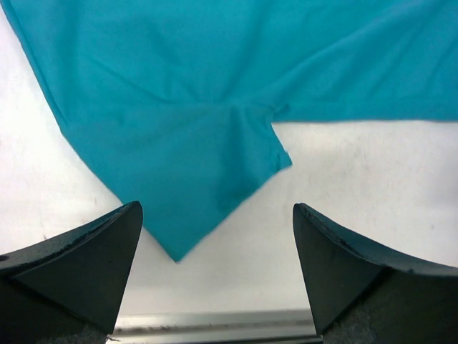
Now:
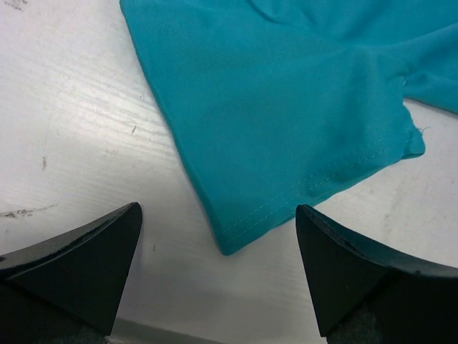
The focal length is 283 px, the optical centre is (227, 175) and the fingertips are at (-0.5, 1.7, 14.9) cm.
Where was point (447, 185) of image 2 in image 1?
[325, 171]
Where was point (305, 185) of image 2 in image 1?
[217, 203]
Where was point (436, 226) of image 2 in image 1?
[323, 201]
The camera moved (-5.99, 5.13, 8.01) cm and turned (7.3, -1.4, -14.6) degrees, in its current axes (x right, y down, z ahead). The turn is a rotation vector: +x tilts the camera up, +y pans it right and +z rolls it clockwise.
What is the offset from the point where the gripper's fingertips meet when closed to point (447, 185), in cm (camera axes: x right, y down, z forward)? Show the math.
In image 1: (325, 171)
Lens distortion: small
Corrected for the turn = (325, 171) rotated by (-7.3, 1.4, 14.6) degrees = (327, 233)
Parallax in x = 327 − 447 = -120 px
Pixels from centre = 327 − 227 = 100 px
Depth = (focal length × move right − pixels from centre × move ahead) ÷ parallax = (283 × (-5.99) − 100 × 8.01) ÷ (-120) = (-1695.17 − 801) ÷ (-120) = -2496.17 ÷ (-120) = 20.8 cm
Right of the camera ≈ 16.5 cm
Down from the camera ≈ 0.8 cm
Offset = (right, down, depth) − fingertips = (16.5, 0.8, 20.8) − (-0.5, 1.7, 14.9) = (17.0, -0.9, 5.9) cm
Would closing now pinch that exact spot? no
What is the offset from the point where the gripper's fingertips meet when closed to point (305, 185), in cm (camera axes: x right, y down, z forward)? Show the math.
In image 1: (217, 203)
Lens distortion: small
Corrected for the turn = (217, 203) rotated by (-7.3, 1.4, 14.6) degrees = (212, 237)
Parallax in x = 212 − 305 = -93 px
Pixels from centre = 212 − 227 = -15 px
Depth = (focal length × move right − pixels from centre × move ahead) ÷ parallax = (283 × (-5.99) − (-15) × 8.01) ÷ (-93) = (-1695.17 − (-120.15)) ÷ (-93) = -1575.02 ÷ (-93) = 16.9 cm
Right of the camera = (x − centre x) × depth ÷ focal length = (305 − 227) × 16.9 ÷ 283 = 4.7 cm
Down from the camera = (y − centre y) × depth ÷ focal length = (185 − 175) × 16.9 ÷ 283 = 0.6 cm
Offset = (right, down, depth) − fingertips = (4.7, 0.6, 16.9) − (-0.5, 1.7, 14.9) = (5.2, -1.1, 2.0) cm
Would closing now pinch that exact spot? no
